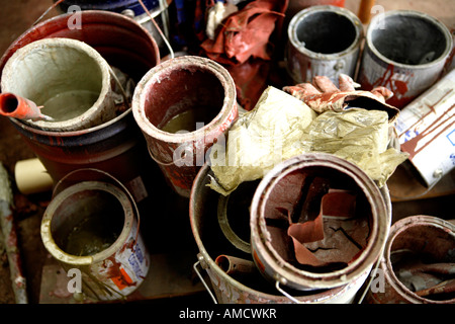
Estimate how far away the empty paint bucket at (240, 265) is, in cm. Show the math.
Edges: (194, 179), (354, 301)
Real size: about 23.1 cm
Apparent size = sqrt((354 - 194)^2 + (301 - 179)^2) = 201 px
Focal length: about 470 px
Distance from the camera = focal length * real size / apparent size = 470 * 23.1 / 201 = 54.0 cm
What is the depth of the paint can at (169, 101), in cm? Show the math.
Edges: (215, 61), (152, 159)
Real size: about 14.9 cm
Apparent size = sqrt((215 - 152)^2 + (159 - 61)^2) = 117 px
Distance from the camera = focal length * real size / apparent size = 470 * 14.9 / 117 = 59.9 cm
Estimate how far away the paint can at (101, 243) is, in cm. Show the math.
Edges: (95, 168), (95, 301)
Real size: about 19.7 cm
Apparent size = 301 - 168 = 133 px
Distance from the camera = focal length * real size / apparent size = 470 * 19.7 / 133 = 69.6 cm
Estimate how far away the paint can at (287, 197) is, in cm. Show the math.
Edges: (249, 221), (390, 221)
Real size: about 14.6 cm
Apparent size = 390 - 249 = 141 px
Distance from the camera = focal length * real size / apparent size = 470 * 14.6 / 141 = 48.7 cm
